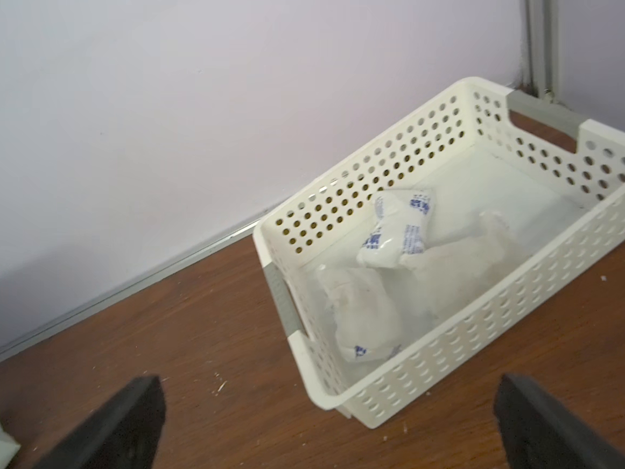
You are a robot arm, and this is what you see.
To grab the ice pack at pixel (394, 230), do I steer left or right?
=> Should be right.
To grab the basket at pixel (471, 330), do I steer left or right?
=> Should be right.
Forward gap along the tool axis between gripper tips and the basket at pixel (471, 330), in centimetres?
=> I'd say 13.1 centimetres.
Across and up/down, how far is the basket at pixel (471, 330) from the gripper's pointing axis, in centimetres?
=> Move 11.1 centimetres right and 11.2 centimetres down.
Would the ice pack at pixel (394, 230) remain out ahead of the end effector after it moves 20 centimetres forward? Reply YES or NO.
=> YES
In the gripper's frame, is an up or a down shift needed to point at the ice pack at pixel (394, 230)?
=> Move down.
